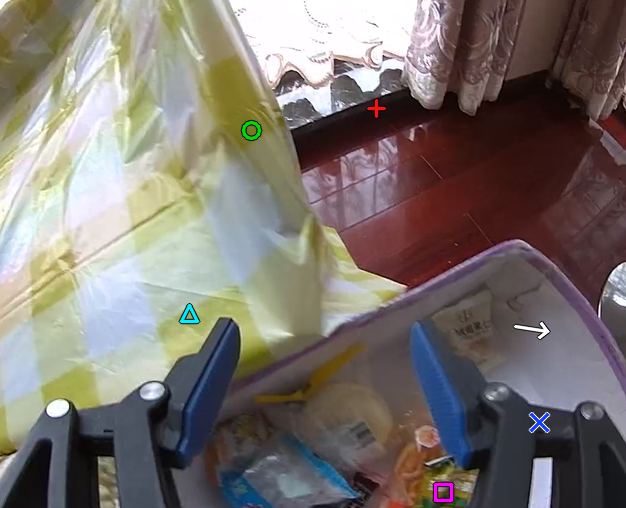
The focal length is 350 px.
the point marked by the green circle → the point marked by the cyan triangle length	11.1 centimeters
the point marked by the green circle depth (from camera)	18.5 centimeters
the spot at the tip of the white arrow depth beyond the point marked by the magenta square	4.6 centimeters
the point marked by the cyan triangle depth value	18.8 centimeters
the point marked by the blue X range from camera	6.3 centimeters
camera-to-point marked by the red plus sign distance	107.1 centimeters
